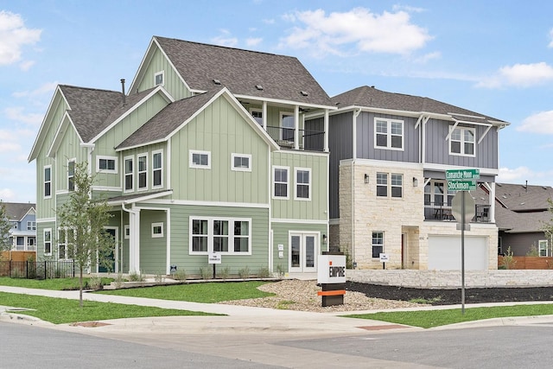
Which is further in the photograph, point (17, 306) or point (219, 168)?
point (219, 168)

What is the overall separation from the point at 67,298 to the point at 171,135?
12.2 meters

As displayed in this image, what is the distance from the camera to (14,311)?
72.6 ft

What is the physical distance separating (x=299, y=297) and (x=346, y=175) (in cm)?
1988

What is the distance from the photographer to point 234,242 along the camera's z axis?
3891 cm

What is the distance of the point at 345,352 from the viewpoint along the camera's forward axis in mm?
14781

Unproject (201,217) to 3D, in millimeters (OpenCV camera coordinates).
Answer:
(-3373, 1482, 37875)

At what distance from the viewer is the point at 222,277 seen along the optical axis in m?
37.4

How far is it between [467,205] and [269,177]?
1997cm

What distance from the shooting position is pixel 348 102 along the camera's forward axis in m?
46.2

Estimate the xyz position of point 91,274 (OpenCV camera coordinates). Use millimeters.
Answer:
(-8524, 4133, 38594)

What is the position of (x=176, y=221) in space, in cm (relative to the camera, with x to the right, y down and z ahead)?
(-442, 164, 3712)

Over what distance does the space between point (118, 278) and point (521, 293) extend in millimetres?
15247

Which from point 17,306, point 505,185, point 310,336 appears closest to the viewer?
point 310,336

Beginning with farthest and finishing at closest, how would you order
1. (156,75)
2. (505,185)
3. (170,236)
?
(505,185)
(156,75)
(170,236)

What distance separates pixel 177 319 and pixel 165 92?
24.1m

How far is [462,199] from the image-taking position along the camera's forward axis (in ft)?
68.7

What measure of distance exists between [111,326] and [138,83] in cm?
2913

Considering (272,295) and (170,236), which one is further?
(170,236)

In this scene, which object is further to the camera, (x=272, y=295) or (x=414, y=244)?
(x=414, y=244)

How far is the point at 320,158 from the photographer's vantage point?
4347 centimetres

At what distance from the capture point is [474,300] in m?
26.4

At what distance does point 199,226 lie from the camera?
3791cm
